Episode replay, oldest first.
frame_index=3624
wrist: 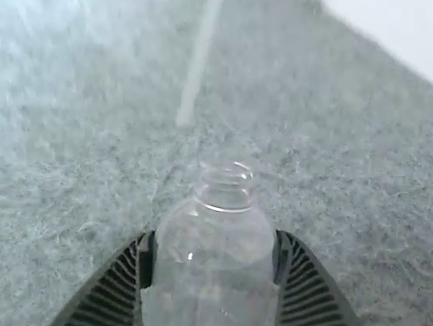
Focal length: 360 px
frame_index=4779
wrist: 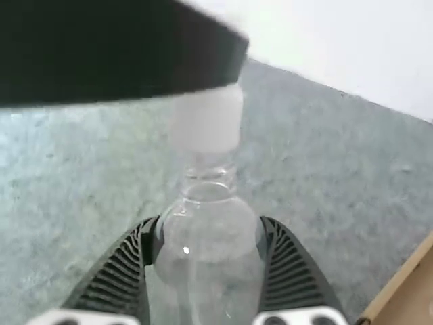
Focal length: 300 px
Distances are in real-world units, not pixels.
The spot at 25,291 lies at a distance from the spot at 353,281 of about 9 in.
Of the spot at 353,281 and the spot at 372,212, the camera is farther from the spot at 372,212.
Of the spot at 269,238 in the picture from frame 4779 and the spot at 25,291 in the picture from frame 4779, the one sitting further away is the spot at 25,291 in the picture from frame 4779.
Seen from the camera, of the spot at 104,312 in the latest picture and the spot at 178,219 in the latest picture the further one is the spot at 178,219 in the latest picture.
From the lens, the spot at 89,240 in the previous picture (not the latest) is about 9 in away.
